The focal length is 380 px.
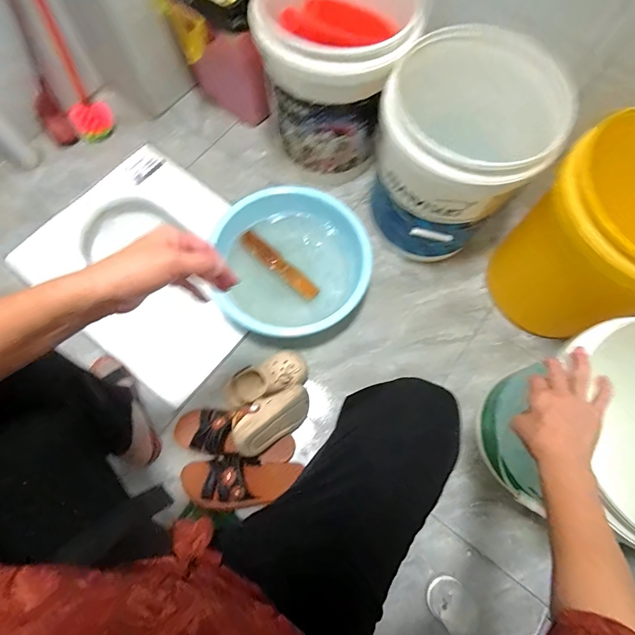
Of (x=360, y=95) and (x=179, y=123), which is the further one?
(x=179, y=123)

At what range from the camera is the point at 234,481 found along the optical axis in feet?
2.16

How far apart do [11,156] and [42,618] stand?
47.34 inches

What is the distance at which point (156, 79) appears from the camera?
1.05m

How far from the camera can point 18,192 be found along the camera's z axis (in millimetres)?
922

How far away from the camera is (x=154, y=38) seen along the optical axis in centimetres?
94.4

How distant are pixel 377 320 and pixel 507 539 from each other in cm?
48.7

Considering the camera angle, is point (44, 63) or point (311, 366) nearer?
point (311, 366)

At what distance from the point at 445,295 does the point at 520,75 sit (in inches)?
17.17

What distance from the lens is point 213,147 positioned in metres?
0.98

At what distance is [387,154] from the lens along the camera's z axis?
2.207 feet

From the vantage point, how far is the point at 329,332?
83.3cm

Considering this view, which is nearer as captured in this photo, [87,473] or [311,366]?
[87,473]

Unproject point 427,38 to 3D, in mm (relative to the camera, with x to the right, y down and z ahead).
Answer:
(185, -468, 631)

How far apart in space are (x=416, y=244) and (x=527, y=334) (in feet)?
1.03

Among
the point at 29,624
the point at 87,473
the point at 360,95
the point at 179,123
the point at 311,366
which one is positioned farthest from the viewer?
the point at 179,123

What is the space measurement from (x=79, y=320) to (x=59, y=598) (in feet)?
0.65

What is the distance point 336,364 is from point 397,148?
0.44 m

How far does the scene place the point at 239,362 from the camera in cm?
79.8

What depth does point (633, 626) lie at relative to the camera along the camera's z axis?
0.896 feet

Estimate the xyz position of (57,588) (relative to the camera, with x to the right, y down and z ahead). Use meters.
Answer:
(-0.164, 0.171, 0.236)

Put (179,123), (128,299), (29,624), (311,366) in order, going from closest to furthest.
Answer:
(29,624) < (128,299) < (311,366) < (179,123)

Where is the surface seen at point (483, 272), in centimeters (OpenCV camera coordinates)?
(39.2, -10.6, 88.7)
